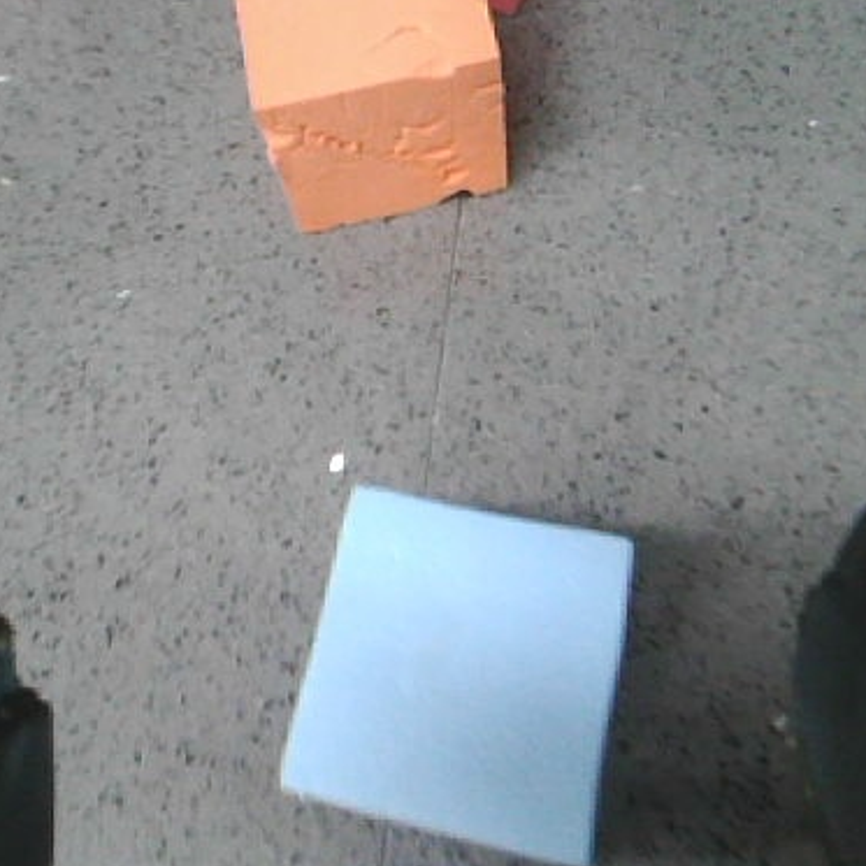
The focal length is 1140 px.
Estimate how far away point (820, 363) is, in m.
0.30
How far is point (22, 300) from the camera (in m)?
0.34
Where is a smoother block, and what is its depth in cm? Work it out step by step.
Pixel: (365, 24)
Opposite edges: (248, 88), (496, 34)
Size in the image = √((496 - 248)² + (88 - 34)²) = 254 px
Real size ≈ 6.2 cm
Depth = focal length × real size / size in the image = 1140 × 6.2 / 254 = 27.8 cm
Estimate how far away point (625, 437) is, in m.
0.30
